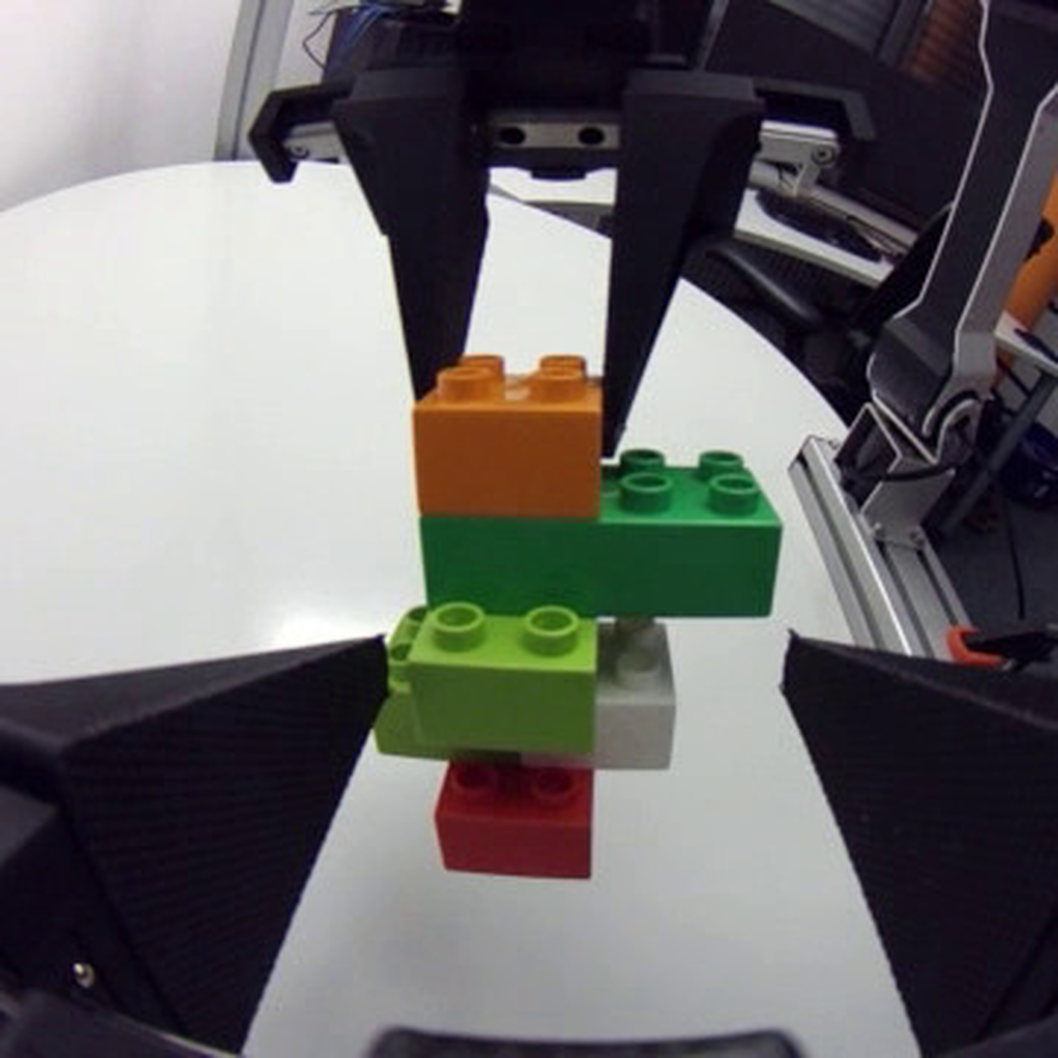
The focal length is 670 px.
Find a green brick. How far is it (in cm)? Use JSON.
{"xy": [504, 671], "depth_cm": 10.3}
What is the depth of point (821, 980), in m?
0.22
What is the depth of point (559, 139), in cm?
15.2
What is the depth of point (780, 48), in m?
1.46
